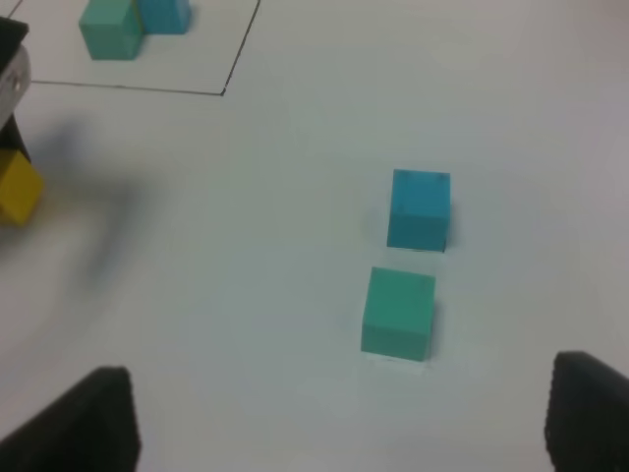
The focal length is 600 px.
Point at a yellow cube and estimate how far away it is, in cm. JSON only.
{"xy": [21, 181], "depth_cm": 44.0}
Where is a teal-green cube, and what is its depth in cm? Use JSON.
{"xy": [400, 297], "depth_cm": 36.5}
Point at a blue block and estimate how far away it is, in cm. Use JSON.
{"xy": [420, 199], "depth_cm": 40.9}
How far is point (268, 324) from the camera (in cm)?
39.7
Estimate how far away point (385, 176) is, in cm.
47.9
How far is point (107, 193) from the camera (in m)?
0.47
